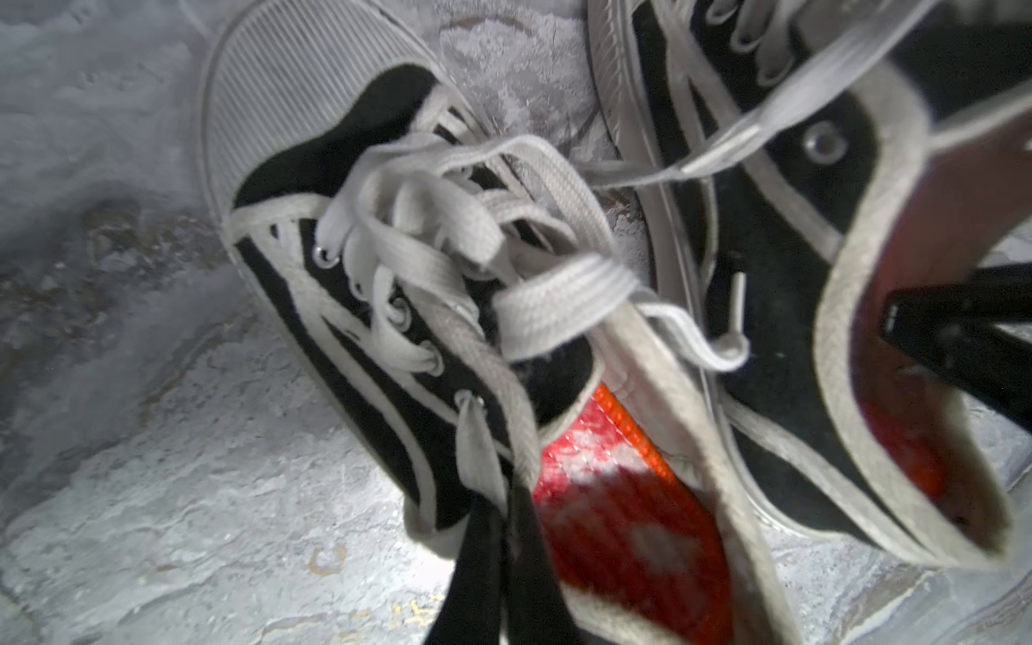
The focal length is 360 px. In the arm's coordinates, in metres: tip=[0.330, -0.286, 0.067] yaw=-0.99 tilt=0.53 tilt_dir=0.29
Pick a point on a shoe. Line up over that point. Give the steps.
Shoe: pixel (858, 164)
Going straight down, the gripper lands at: (485, 439)
Gap right in the image ≈ 0.077 m
Gap up in the image ≈ 0.080 m
Image right, in the arm's axes = (cos(yaw), sin(yaw)) = (cos(-0.99), sin(-0.99)) = (0.549, -0.836)
Image up, in the arm's axes = (-sin(yaw), cos(yaw)) = (0.836, 0.549)
Move = gap right × image right + gap up × image up = 0.077 × (0.549, -0.836) + 0.080 × (0.836, 0.549) = (0.109, -0.020) m
Goal = tip + move = (0.330, -0.286) + (0.109, -0.020) = (0.439, -0.306) m
Length of the move = √(0.109² + (-0.020)²) = 0.111 m
Lined up before moving (within 0.02 m)? 0.111 ≥ 0.02, so no
